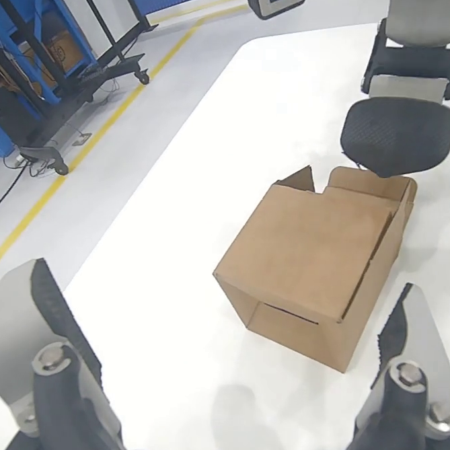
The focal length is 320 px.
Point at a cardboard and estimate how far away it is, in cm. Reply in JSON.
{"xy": [304, 272], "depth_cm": 18.1}
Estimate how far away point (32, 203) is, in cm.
184.2
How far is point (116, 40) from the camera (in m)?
2.93
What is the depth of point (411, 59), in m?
0.17
